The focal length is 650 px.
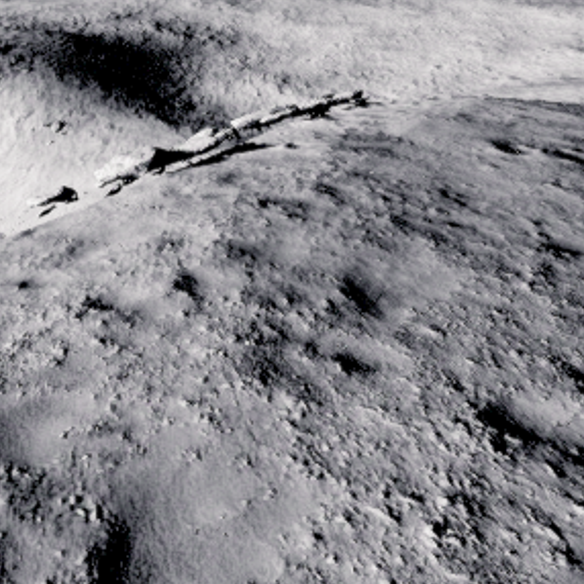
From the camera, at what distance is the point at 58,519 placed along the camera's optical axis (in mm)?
4206

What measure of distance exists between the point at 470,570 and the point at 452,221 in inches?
243

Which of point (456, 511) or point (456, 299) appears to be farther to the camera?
point (456, 299)

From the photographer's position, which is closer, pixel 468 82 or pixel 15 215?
pixel 15 215

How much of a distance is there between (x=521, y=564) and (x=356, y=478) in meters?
1.09

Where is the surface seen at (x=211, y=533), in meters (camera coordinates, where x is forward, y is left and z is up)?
(4.21, 0.53, -1.48)

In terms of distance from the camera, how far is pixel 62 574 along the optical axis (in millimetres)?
3852

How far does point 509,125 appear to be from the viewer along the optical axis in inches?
621

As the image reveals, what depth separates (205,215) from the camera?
9.90 meters

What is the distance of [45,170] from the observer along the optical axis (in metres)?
57.7

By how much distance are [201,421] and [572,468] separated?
2672 mm

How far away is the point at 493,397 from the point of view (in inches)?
225

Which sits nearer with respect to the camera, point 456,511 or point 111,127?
point 456,511

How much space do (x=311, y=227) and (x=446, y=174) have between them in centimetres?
380

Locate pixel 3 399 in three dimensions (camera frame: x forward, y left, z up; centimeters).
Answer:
(527, 240, -87)

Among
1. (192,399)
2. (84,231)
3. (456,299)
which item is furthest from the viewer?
(84,231)

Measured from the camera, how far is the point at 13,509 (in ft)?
13.9

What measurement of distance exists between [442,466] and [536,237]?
509cm

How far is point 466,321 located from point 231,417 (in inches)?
112

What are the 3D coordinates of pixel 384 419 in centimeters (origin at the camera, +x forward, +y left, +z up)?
(536, -69, -96)

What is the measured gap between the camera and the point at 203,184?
12.0 meters

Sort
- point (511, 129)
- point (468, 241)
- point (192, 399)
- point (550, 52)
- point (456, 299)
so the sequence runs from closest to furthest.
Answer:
point (192, 399), point (456, 299), point (468, 241), point (511, 129), point (550, 52)

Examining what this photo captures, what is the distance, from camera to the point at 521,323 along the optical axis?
690cm
